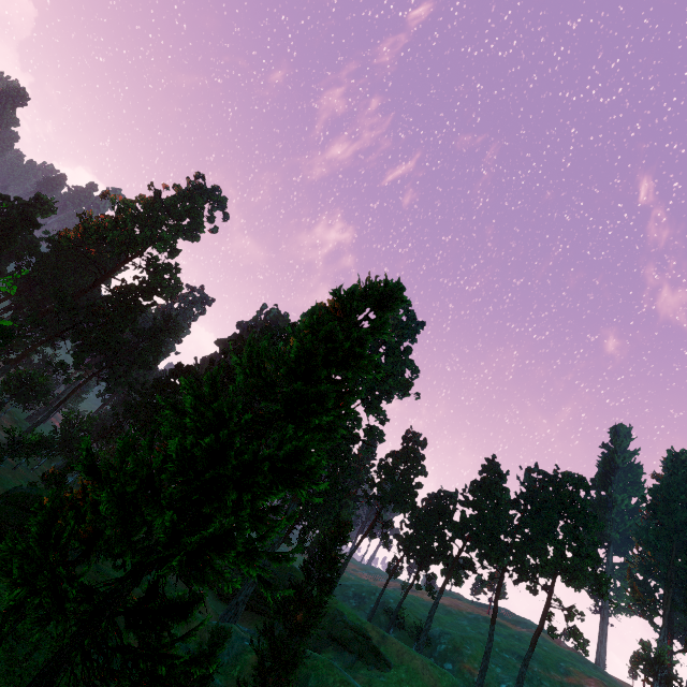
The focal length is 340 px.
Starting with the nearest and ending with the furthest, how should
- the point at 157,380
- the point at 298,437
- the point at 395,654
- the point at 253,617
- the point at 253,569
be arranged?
the point at 253,569 < the point at 298,437 < the point at 395,654 < the point at 253,617 < the point at 157,380

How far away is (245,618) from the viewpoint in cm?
4600

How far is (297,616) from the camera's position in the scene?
2716 centimetres

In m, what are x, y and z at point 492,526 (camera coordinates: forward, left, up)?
(52.16, -22.57, -27.79)

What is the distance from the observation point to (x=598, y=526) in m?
52.2

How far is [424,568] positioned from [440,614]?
24.4m

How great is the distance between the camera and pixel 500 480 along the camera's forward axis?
2232 inches

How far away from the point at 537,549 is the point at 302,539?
36015 millimetres

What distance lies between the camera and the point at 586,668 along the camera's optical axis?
65.5 meters

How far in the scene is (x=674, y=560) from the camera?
66.2 m

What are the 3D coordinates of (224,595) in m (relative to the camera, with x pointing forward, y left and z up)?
(48.38, 16.70, -35.45)

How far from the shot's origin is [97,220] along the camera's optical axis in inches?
2126

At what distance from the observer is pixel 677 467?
75562mm

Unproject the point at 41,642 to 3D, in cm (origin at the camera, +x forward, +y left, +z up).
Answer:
(2022, 1779, -1760)

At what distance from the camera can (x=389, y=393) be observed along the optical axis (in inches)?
2173

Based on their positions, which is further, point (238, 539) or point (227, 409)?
point (227, 409)

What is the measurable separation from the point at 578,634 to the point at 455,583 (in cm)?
1721

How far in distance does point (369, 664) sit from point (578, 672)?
47620 mm

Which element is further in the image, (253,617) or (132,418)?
(132,418)

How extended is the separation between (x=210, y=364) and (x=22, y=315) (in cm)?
4838

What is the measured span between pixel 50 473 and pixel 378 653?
1572 inches

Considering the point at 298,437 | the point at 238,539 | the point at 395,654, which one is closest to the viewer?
the point at 238,539

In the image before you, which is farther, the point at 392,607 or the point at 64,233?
the point at 392,607
